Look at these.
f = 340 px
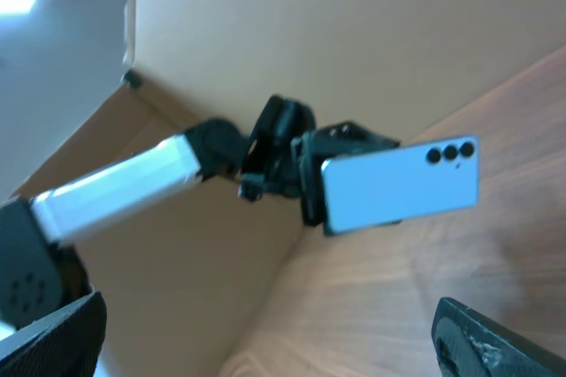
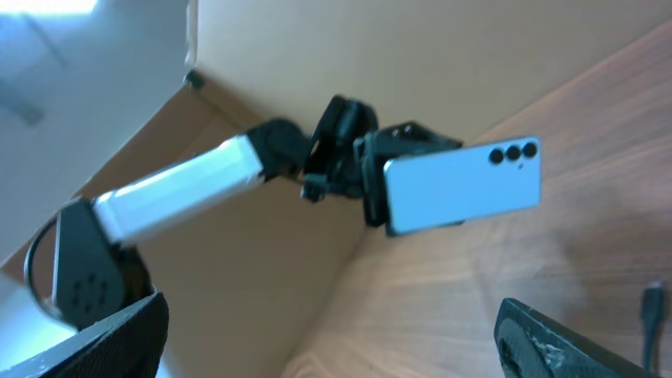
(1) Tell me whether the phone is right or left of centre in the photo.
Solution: Right.
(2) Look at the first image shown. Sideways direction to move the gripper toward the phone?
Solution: Right.
